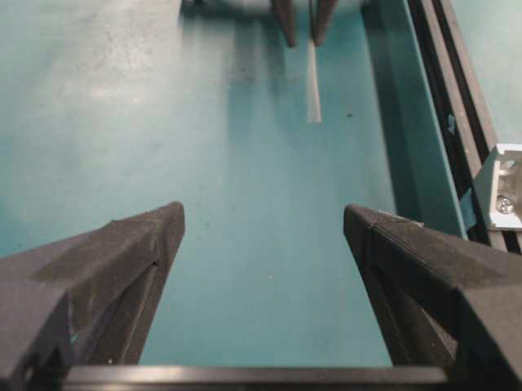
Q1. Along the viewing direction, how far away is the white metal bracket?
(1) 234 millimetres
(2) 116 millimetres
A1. (1) 234 millimetres

